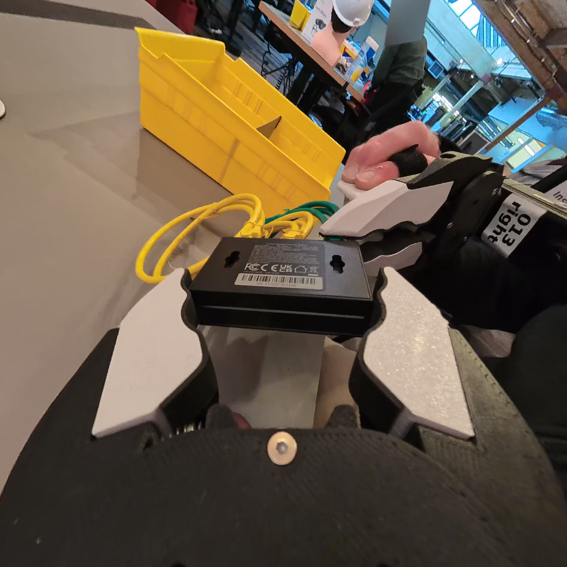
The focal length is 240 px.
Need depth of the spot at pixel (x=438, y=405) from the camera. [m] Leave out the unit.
0.060
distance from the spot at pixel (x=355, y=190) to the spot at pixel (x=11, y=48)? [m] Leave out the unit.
0.457
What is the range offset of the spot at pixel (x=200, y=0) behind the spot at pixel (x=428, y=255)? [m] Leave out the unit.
2.427
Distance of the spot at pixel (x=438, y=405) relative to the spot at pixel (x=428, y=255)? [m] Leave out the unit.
0.169
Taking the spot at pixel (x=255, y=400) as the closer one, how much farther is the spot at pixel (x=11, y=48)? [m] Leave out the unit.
0.070
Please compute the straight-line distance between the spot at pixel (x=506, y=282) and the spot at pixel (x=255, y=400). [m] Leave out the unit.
0.332
